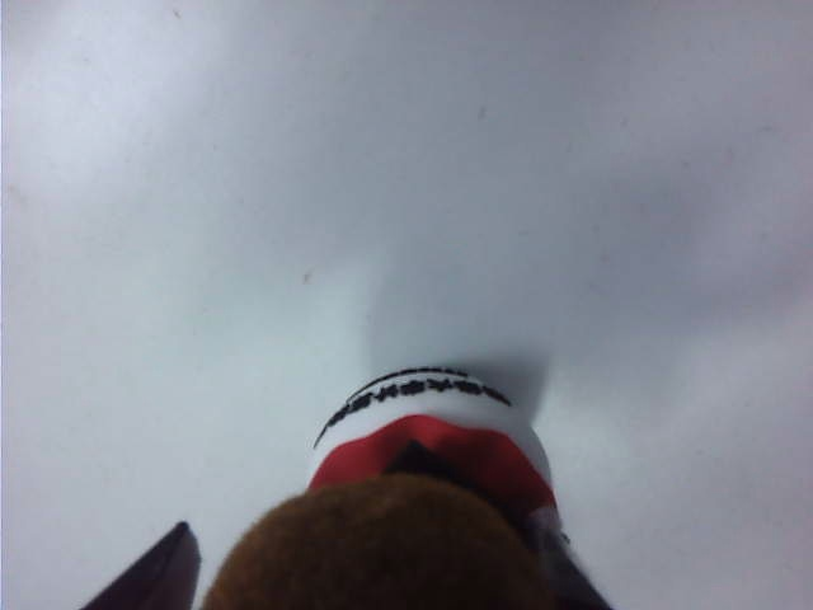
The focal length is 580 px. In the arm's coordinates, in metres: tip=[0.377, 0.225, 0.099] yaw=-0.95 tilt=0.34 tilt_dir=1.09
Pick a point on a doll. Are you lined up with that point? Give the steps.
Doll: at (432, 433)
Going straight down, the gripper lands at: (384, 471)
Offset right in the image ≈ 0.008 m
Offset up in the image ≈ 0.005 m
Image right, in the arm's axes = (cos(yaw), sin(yaw)) = (cos(-0.95), sin(-0.95)) = (0.582, -0.813)
Image up, in the arm's axes = (-sin(yaw), cos(yaw)) = (0.813, 0.582)
Move = offset right * image right + offset up * image up = 0.008 * (0.582, -0.813) + 0.005 * (0.813, 0.582) = (0.009, -0.004) m
Target = tip + move = (0.377, 0.225) + (0.009, -0.004) = (0.386, 0.221) m
Distance to move = sqrt(0.009^2 + (-0.004)^2) = 0.010 m
Lined up (within 0.02 m)? 0.010 < 0.02, so yes
